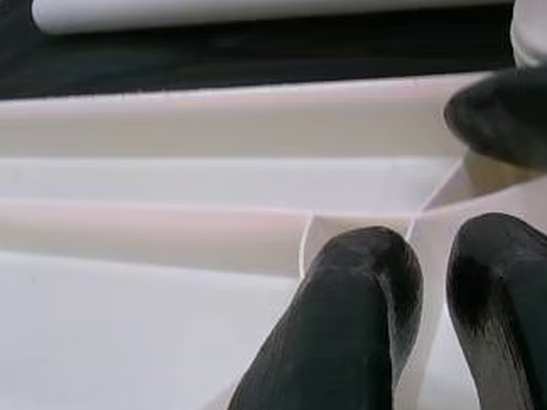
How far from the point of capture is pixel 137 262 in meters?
0.242

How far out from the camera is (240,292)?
211 mm

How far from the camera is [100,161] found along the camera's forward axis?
0.303 m

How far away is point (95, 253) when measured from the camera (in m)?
0.252

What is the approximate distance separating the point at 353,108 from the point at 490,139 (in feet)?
0.192

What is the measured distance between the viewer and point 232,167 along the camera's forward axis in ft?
0.847

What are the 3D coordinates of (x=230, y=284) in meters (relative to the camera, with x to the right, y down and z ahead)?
(-0.013, 0.024, 0.215)

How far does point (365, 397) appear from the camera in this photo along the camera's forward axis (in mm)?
62

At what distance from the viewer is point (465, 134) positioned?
17.4cm

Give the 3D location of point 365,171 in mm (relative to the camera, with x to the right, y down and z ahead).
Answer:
(32, -12, 233)

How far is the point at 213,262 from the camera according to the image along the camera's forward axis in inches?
8.67

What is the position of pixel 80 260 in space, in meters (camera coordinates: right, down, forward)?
(-0.069, 0.020, 0.259)

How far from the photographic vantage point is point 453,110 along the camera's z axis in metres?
0.176
